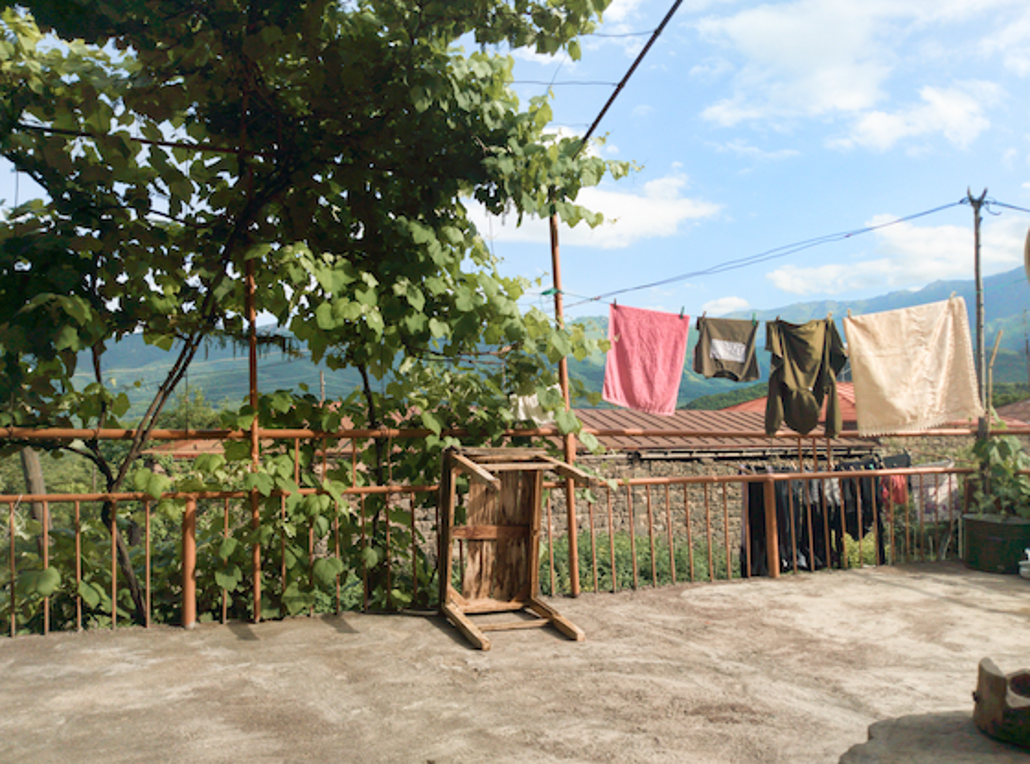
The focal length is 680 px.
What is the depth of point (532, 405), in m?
4.699
